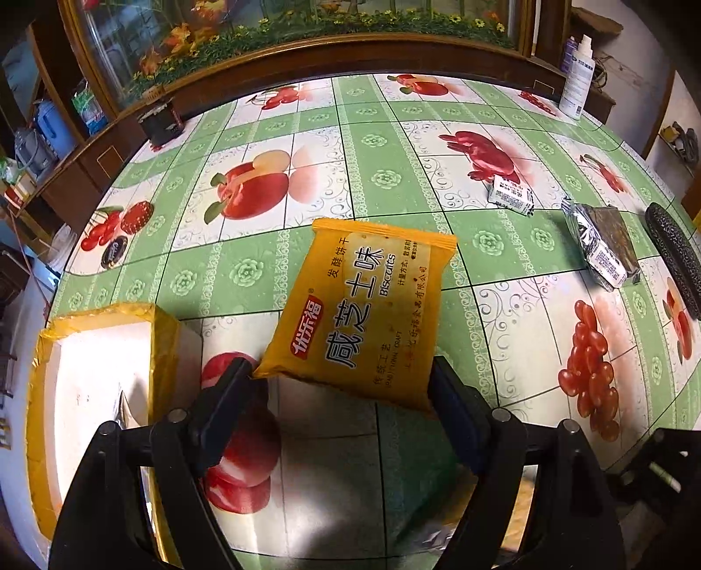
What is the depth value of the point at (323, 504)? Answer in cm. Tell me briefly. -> From where the picture was taken, the point at (323, 504) is about 9.4cm away.
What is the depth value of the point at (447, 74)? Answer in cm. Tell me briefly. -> From where the picture was taken, the point at (447, 74) is about 29.8cm away.
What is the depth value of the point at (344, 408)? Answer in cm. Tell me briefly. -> From where the picture was taken, the point at (344, 408) is about 11.6cm away.
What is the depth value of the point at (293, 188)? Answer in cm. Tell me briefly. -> From where the picture was taken, the point at (293, 188) is about 19.2cm away.
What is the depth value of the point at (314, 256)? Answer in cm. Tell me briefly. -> From where the picture was taken, the point at (314, 256) is about 13.6cm away.
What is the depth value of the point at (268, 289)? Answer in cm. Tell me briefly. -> From where the picture was taken, the point at (268, 289) is about 15.2cm away.
